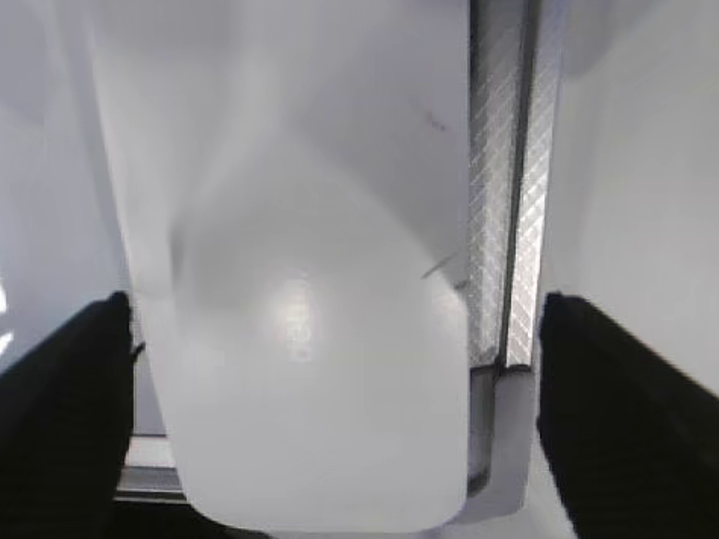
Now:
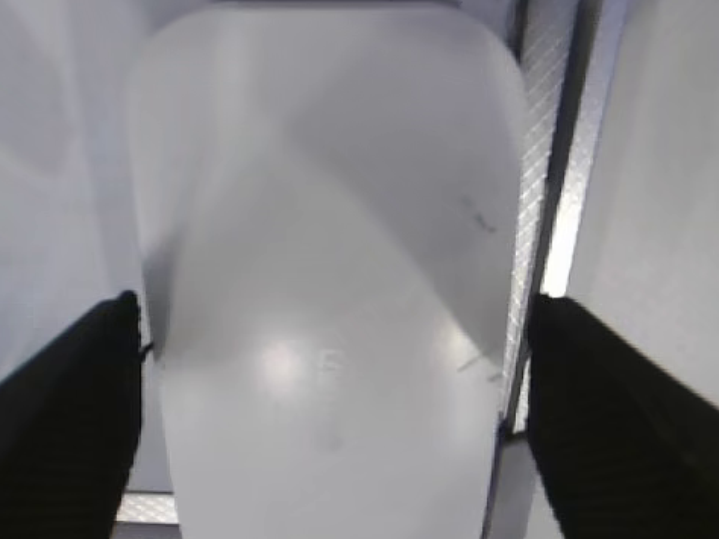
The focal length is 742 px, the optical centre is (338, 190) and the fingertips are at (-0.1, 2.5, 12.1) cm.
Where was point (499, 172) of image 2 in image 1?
[449, 77]
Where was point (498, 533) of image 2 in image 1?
[498, 477]
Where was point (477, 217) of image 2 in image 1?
[427, 117]
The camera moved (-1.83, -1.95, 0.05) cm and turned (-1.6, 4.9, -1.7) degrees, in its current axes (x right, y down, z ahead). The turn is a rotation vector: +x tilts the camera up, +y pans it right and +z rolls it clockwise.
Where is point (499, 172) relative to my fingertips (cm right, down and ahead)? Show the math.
Match in image 1: (449, 77)
Lens distortion: small
Corrected for the turn = (449, 77) rotated by (1.6, -4.9, 1.7) degrees = (389, 59)
Parallax in y = 59 - 172 = -113 px
Pixels from centre = 59 - 190 = -131 px
Depth = (focal length · move down - pixels from centre · move ahead) / parallax = (742 · (-1.95) - (-131) · 0.05) / (-113) = (-1446.9 - (-6.55)) / (-113) = -1440.35 / (-113) = 12.7 cm
Right of the camera = (x - centre x) · depth / focal length = (499 - 338) · 12.7 / 742 = 2.8 cm
Down from the camera = (y - centre y) · depth / focal length = (172 - 190) · 12.7 / 742 = -0.3 cm
From the fingertips = (right, down, depth) - fingertips = (2.8, -0.3, 12.7) - (-0.1, 2.5, 12.1) = (2.9, -2.8, 0.6) cm
Between the fingers? no
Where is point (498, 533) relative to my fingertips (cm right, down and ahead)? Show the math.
Match in image 1: (498, 477)
Lens distortion: small
Corrected for the turn = (498, 477) rotated by (1.6, -4.9, 1.7) degrees = (423, 453)
Parallax in y = 453 - 533 = -80 px
Pixels from centre = 453 - 190 = 263 px
Depth = (focal length · move down - pixels from centre · move ahead) / parallax = (742 · (-1.95) - 263 · 0.05) / (-80) = (-1446.9 - 13.15) / (-80) = -1460.05 / (-80) = 18.3 cm
Right of the camera = (x - centre x) · depth / focal length = (498 - 338) · 18.3 / 742 = 3.9 cm
Down from the camera = (y - centre y) · depth / focal length = (533 - 190) · 18.3 / 742 = 8.5 cm
From the fingertips = (right, down, depth) - fingertips = (3.9, 8.5, 18.3) - (-0.1, 2.5, 12.1) = (4.0, 6.0, 6.2) cm
Between the fingers? no
